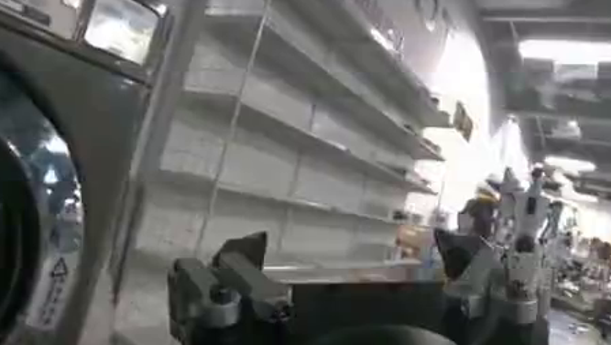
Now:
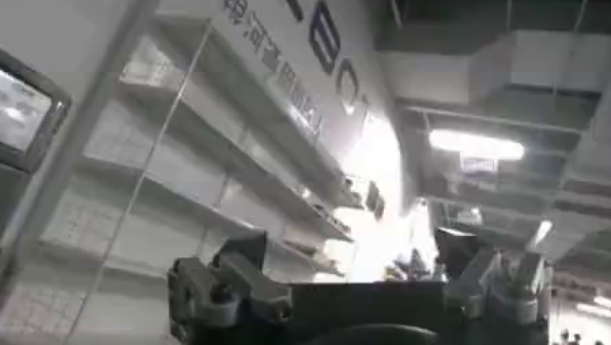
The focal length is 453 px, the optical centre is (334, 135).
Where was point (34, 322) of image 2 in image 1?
[167, 238]
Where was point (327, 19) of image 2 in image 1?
out of view
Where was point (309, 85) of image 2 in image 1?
[386, 3]
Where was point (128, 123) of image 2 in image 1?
[219, 55]
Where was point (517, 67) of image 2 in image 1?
out of view
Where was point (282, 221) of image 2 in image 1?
[372, 143]
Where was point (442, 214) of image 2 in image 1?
[536, 130]
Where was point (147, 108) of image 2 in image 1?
[235, 39]
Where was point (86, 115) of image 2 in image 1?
[181, 50]
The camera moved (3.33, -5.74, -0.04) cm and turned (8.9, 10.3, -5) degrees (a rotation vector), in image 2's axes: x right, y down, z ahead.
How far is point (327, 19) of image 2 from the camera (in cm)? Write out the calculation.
Match in image 1: out of view, so can't triangulate
Depth by eye ≈ 389.5 cm
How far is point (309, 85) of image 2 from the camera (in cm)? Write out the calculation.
Match in image 1: (386, 3)
Lens distortion: small
With the camera's turn undone = (386, 3) rotated by (-8.9, -10.3, 5) degrees = (312, 79)
Shift in y = 79 − 85 = -6 px, too small to triangulate
Depth by eye ≈ 375.5 cm
